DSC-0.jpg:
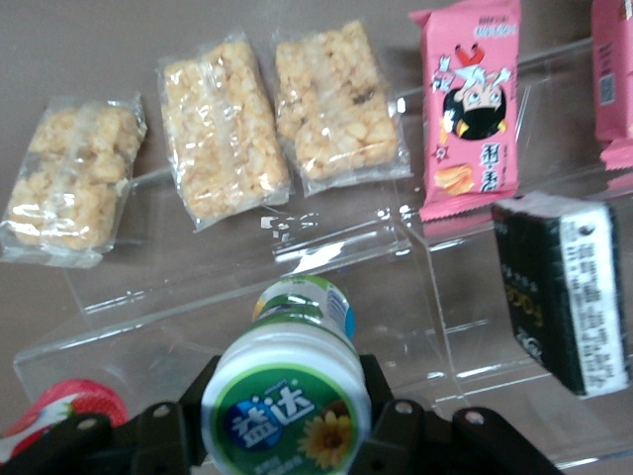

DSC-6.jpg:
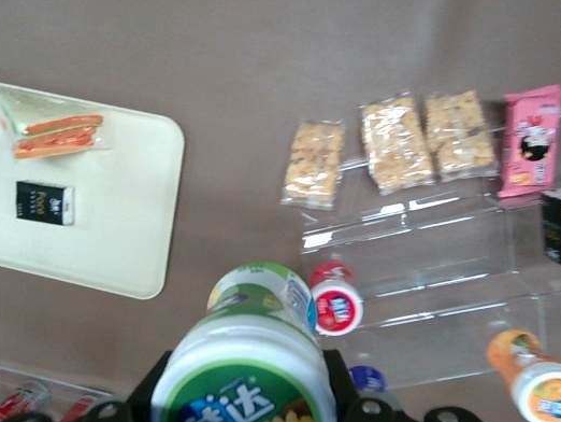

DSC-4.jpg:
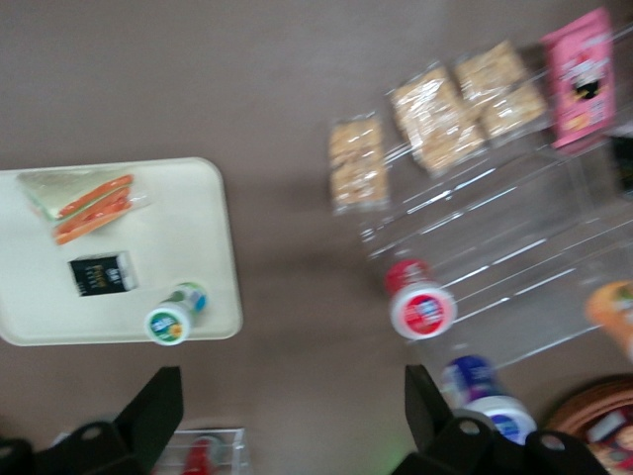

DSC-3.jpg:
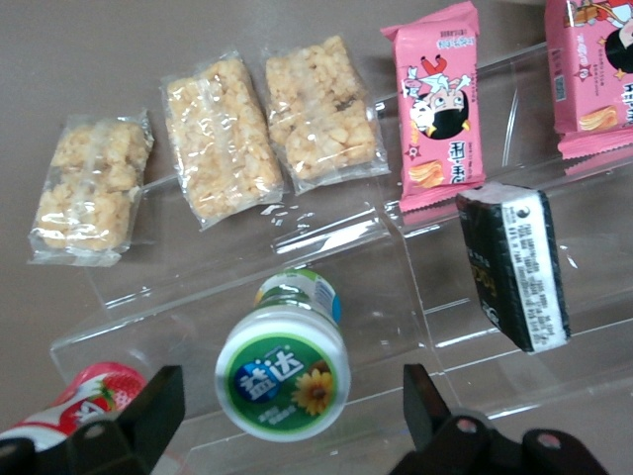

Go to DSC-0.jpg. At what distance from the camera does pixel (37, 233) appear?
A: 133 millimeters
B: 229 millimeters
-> B
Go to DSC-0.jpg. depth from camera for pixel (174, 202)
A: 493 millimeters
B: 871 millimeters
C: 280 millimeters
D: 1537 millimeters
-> C
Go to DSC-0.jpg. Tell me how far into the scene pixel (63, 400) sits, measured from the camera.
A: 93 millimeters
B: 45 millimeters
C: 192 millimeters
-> C
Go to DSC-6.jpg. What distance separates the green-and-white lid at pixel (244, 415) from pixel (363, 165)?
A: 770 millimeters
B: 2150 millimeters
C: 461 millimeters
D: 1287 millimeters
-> C
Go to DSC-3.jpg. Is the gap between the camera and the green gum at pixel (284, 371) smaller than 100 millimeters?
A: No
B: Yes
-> A
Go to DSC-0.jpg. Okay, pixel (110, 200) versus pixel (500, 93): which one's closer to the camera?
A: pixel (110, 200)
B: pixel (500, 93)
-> B
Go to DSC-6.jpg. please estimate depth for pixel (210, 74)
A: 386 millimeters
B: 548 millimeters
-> B
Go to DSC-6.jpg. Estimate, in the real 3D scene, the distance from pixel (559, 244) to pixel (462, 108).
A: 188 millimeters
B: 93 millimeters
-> A
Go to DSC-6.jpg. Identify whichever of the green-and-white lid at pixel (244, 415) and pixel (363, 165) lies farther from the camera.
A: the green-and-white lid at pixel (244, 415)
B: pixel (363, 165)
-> B
